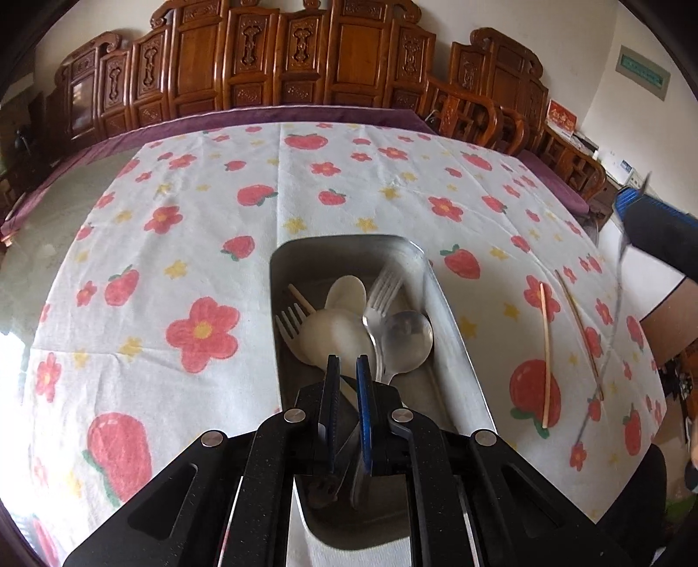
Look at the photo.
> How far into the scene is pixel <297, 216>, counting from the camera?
296 mm.
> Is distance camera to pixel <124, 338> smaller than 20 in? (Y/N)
Y.
